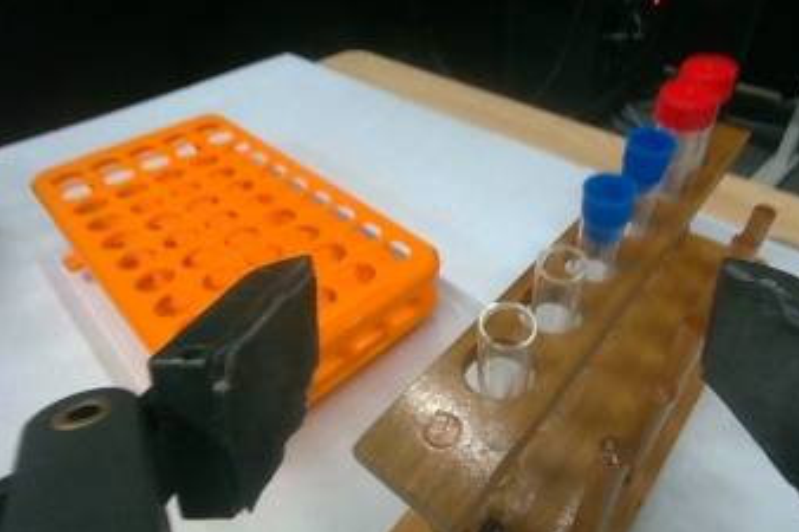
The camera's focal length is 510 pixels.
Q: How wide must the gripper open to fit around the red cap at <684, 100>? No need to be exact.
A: 2 cm.
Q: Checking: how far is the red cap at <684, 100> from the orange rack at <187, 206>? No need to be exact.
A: 25 cm.
